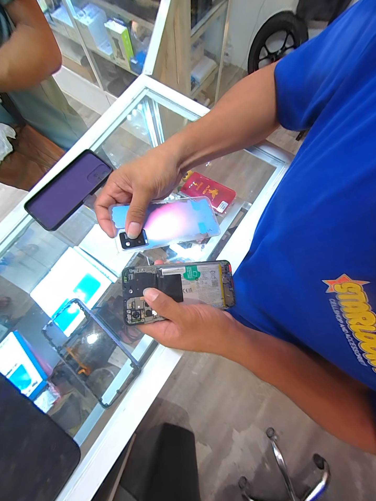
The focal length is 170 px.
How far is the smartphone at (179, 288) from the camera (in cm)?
23.8
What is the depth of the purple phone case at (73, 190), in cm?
32.3
